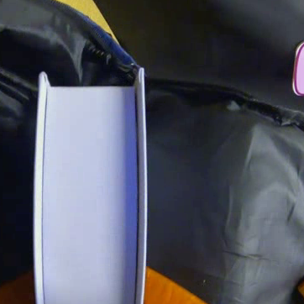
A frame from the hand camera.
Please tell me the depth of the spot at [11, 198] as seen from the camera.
5.2 inches
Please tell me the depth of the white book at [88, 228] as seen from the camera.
3.4 inches
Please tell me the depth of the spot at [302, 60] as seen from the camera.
15.9 inches
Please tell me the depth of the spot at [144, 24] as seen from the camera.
16.1 inches
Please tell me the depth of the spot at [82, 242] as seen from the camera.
3.3 inches
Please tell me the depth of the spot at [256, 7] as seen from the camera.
13.8 inches
